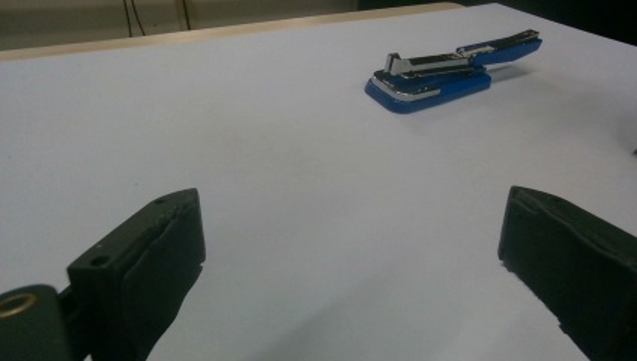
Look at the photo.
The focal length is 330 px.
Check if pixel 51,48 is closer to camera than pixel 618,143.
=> Nope
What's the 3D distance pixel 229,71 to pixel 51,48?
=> 241 mm
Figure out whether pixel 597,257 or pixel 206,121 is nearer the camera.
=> Pixel 597,257
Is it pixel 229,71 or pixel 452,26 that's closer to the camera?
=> Pixel 229,71
